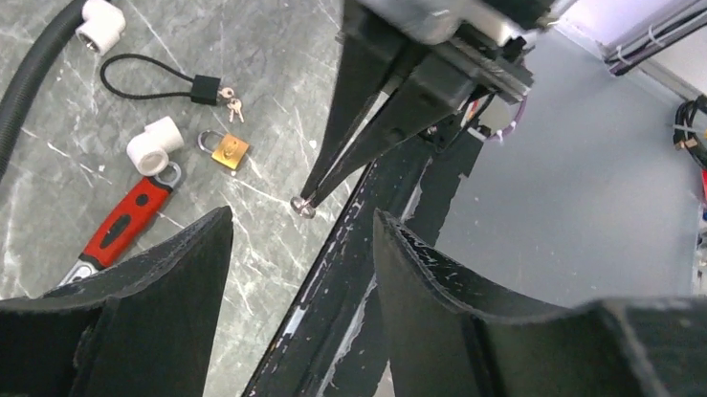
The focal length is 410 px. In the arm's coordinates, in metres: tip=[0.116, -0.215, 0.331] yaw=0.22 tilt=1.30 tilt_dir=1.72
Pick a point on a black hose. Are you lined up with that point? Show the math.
Black hose: pixel (22, 90)
Where the gripper would land if lowered straight down: (233, 300)
Offset right in the image ≈ -0.246 m
Offset up in the image ≈ 0.203 m
Image right, in the arm's axes = (cos(yaw), sin(yaw)) = (cos(0.22), sin(0.22)) = (0.976, 0.218)
Image up, in the arm's axes = (-sin(yaw), cos(yaw)) = (-0.218, 0.976)
Move = offset right × image right + offset up × image up = -0.246 × (0.976, 0.218) + 0.203 × (-0.218, 0.976) = (-0.284, 0.144) m
Target = tip + move = (0.116, -0.215) + (-0.284, 0.144) = (-0.168, -0.071) m
Distance to move = √((-0.284)² + 0.144²) = 0.318 m
Lined up (within 0.02 m)? 0.318 ≥ 0.02, so no
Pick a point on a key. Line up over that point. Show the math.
Key: pixel (233, 105)
Where the gripper would land if lowered straight down: (233, 300)
Offset right in the image ≈ -0.021 m
Offset up in the image ≈ 0.230 m
Image right, in the arm's axes = (cos(yaw), sin(yaw)) = (cos(0.22), sin(0.22)) = (0.976, 0.218)
Image up, in the arm's axes = (-sin(yaw), cos(yaw)) = (-0.218, 0.976)
Move = offset right × image right + offset up × image up = -0.021 × (0.976, 0.218) + 0.230 × (-0.218, 0.976) = (-0.071, 0.220) m
Target = tip + move = (0.116, -0.215) + (-0.071, 0.220) = (0.045, 0.005) m
Distance to move = √((-0.071)² + 0.220²) = 0.231 m
Lined up before the move (within 0.02 m)? 0.231 ≥ 0.02, so no
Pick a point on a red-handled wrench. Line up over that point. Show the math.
Red-handled wrench: pixel (141, 205)
Where the gripper would land if lowered straight down: (233, 300)
Offset right in the image ≈ -0.107 m
Offset up in the image ≈ 0.091 m
Image right, in the arm's axes = (cos(yaw), sin(yaw)) = (cos(0.22), sin(0.22)) = (0.976, 0.218)
Image up, in the arm's axes = (-sin(yaw), cos(yaw)) = (-0.218, 0.976)
Move = offset right × image right + offset up × image up = -0.107 × (0.976, 0.218) + 0.091 × (-0.218, 0.976) = (-0.124, 0.065) m
Target = tip + move = (0.116, -0.215) + (-0.124, 0.065) = (-0.008, -0.150) m
Distance to move = √((-0.124)² + 0.065²) = 0.140 m
Lined up before the move (within 0.02 m)? 0.140 ≥ 0.02, so no
